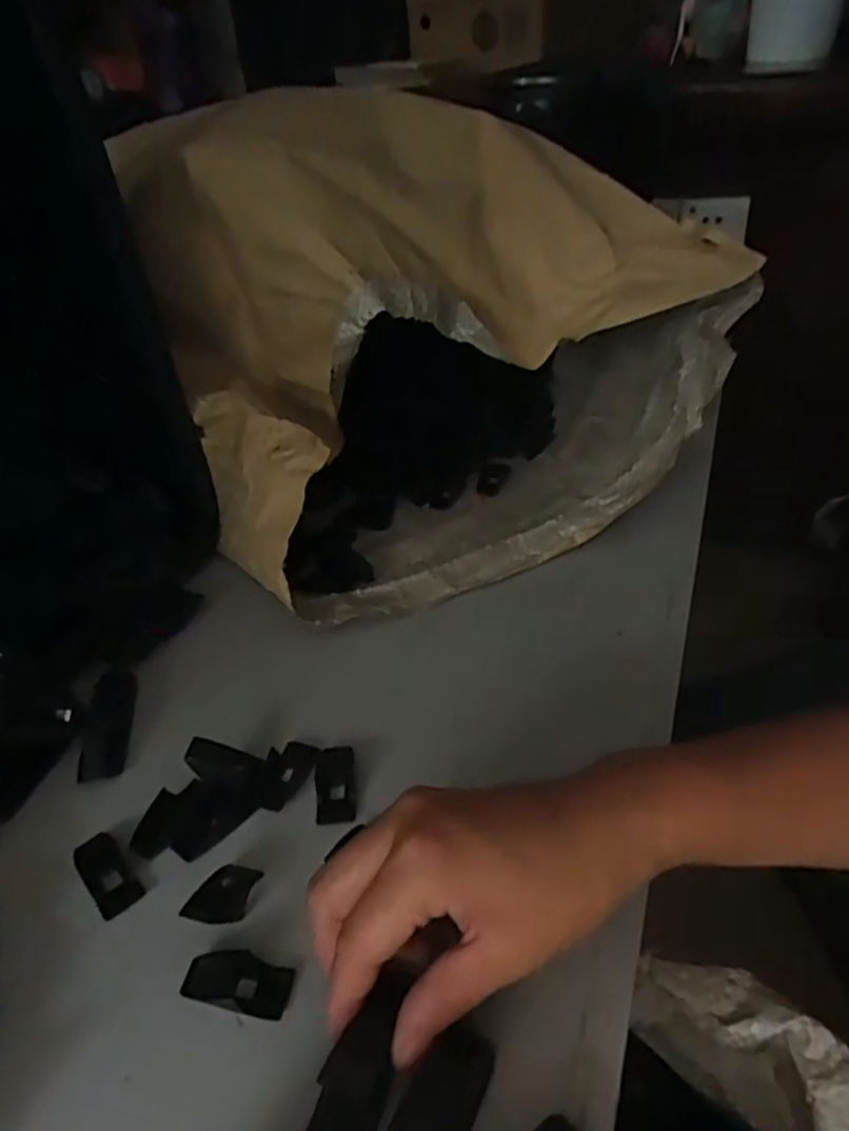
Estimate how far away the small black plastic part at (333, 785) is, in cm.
34.3
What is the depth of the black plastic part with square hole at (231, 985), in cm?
27.5
